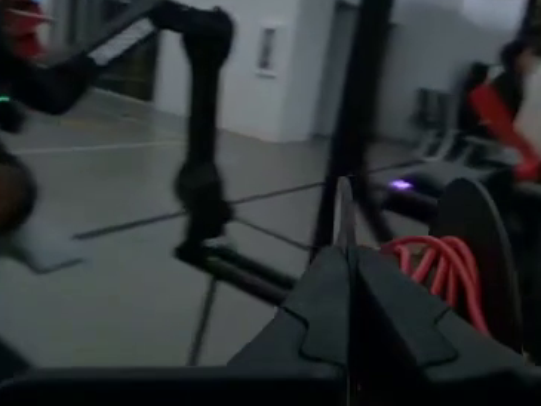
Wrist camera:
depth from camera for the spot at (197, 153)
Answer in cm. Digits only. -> 75.8
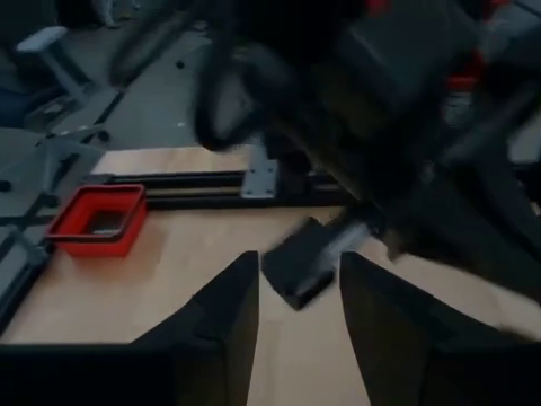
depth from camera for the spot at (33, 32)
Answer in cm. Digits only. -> 163.9
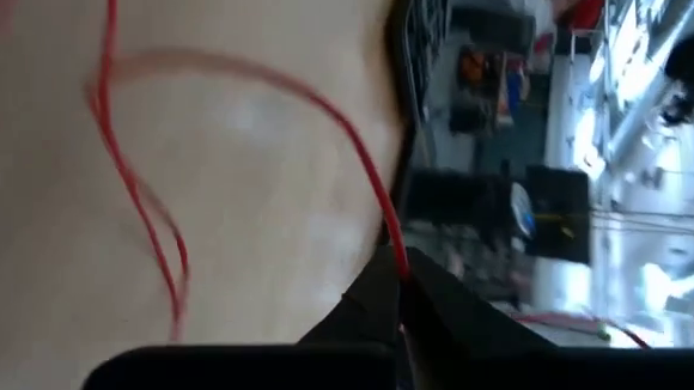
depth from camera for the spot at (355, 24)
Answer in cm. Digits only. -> 34.6
